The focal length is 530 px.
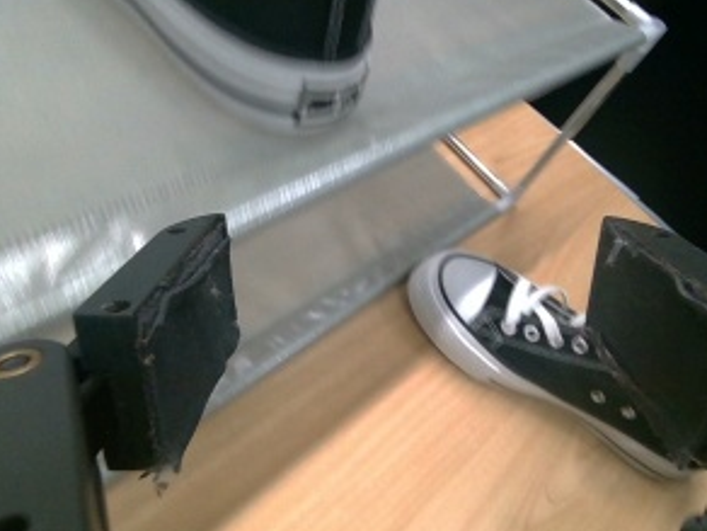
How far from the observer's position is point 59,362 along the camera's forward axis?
0.231 feet

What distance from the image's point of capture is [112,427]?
0.076 metres

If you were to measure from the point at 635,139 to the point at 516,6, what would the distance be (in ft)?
1.145

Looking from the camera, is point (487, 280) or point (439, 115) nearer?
point (439, 115)

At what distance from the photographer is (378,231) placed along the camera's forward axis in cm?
43.2

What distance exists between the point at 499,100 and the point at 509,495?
25.4 cm

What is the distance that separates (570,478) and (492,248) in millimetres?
194

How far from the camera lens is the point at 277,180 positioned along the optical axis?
0.628 feet

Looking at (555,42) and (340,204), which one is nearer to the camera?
(555,42)

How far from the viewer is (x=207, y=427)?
31.8 centimetres

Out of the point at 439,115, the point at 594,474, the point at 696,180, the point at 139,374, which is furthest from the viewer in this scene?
the point at 696,180

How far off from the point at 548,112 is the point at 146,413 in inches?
24.35

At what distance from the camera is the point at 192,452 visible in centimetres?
30.9

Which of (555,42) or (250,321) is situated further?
(250,321)

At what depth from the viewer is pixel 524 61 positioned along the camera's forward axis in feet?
0.920

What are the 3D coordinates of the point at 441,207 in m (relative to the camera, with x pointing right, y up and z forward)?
(0.080, 0.052, 0.467)

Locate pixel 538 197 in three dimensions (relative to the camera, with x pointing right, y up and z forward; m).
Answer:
(0.186, 0.068, 0.515)

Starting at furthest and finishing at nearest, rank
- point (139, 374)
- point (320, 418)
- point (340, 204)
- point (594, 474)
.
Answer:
point (340, 204) → point (594, 474) → point (320, 418) → point (139, 374)

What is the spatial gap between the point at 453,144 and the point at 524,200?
88mm

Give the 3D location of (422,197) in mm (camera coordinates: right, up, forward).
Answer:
(62, 60, 466)

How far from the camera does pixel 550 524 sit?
1.128ft

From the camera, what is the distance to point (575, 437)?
383 mm

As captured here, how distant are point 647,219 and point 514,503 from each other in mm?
363
